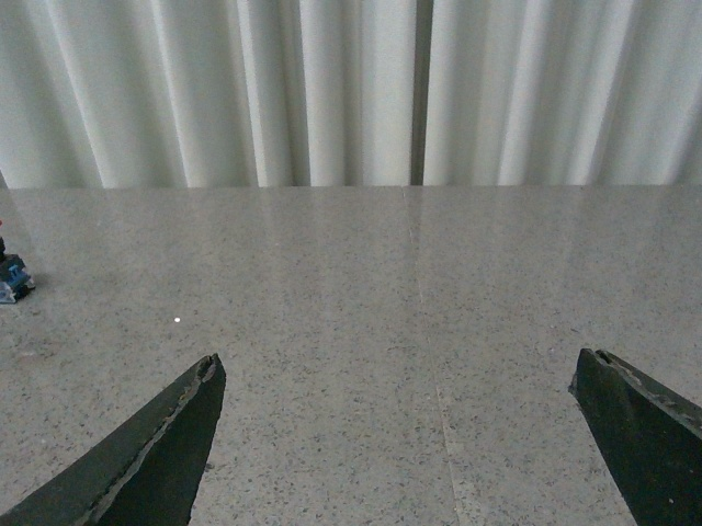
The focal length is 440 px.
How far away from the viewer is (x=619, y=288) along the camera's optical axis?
1.365 ft

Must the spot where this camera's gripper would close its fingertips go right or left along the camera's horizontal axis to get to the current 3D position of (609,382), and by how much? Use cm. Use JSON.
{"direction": "right", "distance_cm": 4.5}

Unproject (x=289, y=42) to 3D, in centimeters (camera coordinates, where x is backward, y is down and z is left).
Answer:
(-61.5, -32.1, 8.9)

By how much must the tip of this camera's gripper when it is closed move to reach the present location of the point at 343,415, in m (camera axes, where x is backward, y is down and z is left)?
(-0.189, 0.076, 0.013)

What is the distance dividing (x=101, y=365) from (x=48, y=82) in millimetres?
550

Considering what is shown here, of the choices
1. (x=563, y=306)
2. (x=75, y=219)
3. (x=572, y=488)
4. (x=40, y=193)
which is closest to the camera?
(x=572, y=488)

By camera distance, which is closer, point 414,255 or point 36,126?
point 414,255

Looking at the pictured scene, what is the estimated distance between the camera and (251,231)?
537mm

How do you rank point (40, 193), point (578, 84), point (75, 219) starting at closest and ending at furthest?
point (75, 219)
point (578, 84)
point (40, 193)

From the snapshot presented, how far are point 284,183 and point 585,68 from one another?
0.473 metres

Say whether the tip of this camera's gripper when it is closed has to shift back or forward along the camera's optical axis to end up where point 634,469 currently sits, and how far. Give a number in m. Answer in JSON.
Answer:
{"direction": "back", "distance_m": 0.017}

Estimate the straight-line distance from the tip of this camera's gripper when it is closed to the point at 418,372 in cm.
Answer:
23.3

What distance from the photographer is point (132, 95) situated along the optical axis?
2.157ft

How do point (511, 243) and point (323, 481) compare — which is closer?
point (323, 481)

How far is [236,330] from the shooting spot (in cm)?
36.9

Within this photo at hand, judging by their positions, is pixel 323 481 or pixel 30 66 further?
pixel 30 66

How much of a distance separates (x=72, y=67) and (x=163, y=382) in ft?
1.733

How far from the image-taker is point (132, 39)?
62.3 centimetres

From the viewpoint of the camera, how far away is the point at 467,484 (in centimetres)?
24.6

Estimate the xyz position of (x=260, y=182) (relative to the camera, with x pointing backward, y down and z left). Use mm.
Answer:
(-697, -137, 145)

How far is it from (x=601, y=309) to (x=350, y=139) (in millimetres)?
440

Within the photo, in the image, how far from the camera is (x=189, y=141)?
661 mm

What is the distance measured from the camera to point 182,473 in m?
0.080

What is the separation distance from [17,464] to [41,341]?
0.417ft

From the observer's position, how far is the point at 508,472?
25.2cm

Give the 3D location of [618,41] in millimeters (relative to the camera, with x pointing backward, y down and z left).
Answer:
(-573, -301, -353)

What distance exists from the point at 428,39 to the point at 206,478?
23.47 inches
